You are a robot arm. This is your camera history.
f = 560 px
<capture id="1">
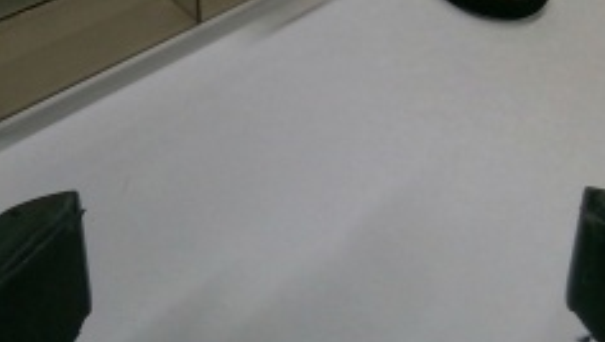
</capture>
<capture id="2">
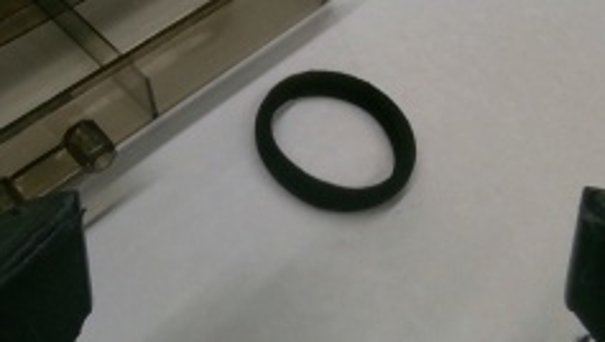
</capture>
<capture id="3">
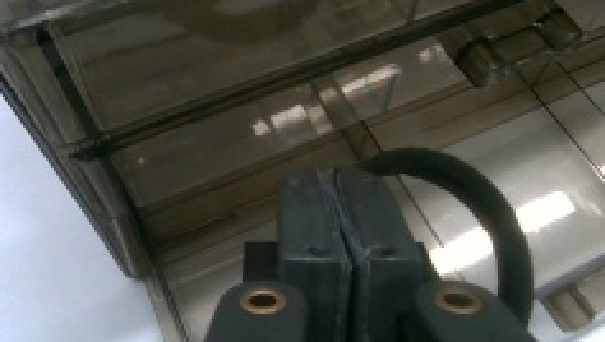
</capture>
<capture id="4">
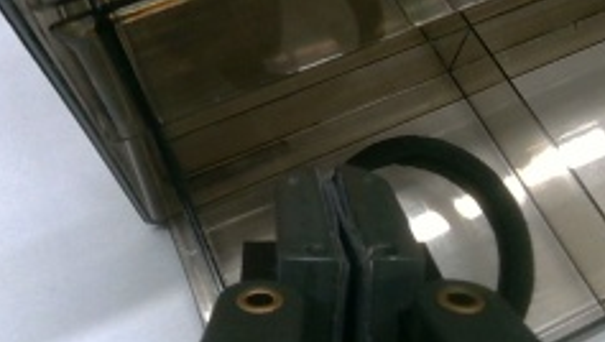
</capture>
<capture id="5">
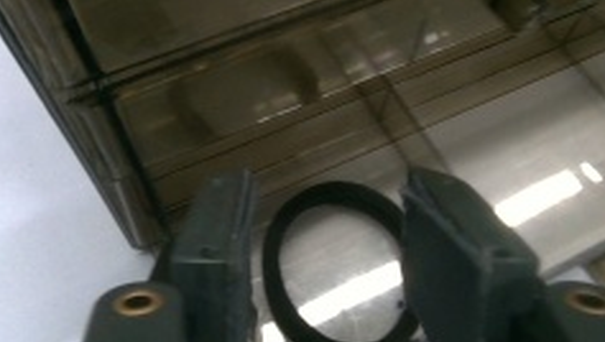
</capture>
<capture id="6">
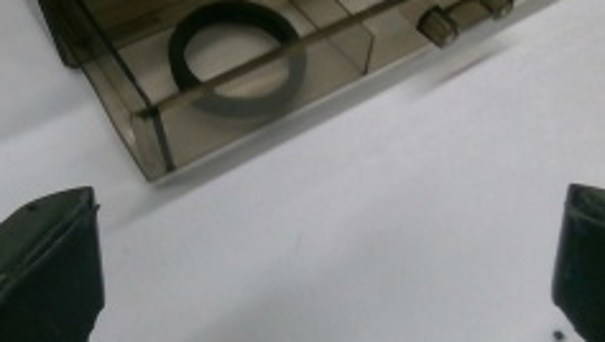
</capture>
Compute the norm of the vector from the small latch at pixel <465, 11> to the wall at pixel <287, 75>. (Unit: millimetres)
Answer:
It comes to 70 mm.
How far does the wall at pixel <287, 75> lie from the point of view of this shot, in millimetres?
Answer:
That's 159 mm.
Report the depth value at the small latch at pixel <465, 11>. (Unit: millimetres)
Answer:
It's 188 mm away.
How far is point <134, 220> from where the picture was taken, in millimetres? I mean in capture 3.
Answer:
Roughly 139 mm from the viewpoint.
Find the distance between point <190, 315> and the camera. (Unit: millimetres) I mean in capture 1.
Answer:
131 mm.
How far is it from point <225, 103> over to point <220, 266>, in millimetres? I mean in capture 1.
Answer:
roughly 55 mm
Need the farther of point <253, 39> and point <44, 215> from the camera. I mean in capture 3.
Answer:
point <44, 215>
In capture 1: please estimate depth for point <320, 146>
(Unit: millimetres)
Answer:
Roughly 164 mm from the viewpoint.
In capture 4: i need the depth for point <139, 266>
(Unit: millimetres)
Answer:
About 124 mm from the camera.
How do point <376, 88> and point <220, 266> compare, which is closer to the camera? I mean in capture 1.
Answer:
The nearer one is point <220, 266>.
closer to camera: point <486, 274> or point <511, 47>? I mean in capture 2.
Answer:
Point <486, 274> is the nearer one.
